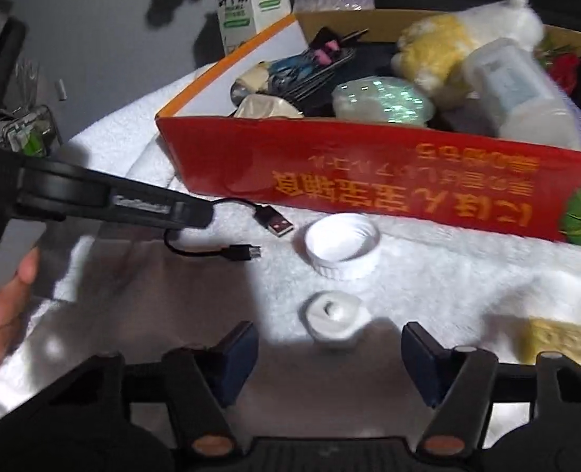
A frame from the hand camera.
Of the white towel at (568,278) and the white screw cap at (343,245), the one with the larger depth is the white screw cap.
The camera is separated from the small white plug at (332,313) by eighteen centimetres.
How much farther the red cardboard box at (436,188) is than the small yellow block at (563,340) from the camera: seven centimetres.
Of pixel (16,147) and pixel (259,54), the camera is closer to pixel (259,54).
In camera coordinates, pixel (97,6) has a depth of eighty-seven centimetres.
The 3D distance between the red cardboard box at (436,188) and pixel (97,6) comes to one hundred eleven centimetres.
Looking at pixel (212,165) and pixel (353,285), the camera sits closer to pixel (353,285).
